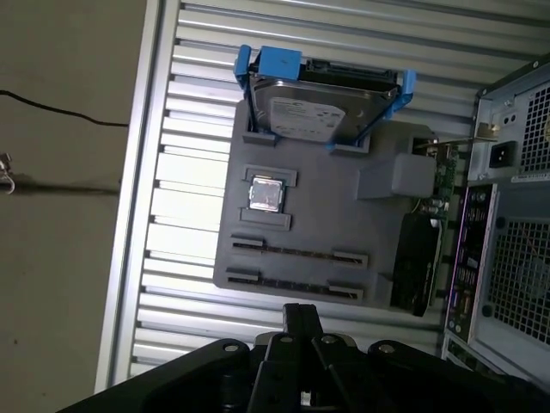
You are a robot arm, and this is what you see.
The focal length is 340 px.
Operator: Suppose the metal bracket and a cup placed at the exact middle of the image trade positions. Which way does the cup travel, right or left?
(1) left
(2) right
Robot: (2) right
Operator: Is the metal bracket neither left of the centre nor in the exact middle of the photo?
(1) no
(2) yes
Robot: (2) yes
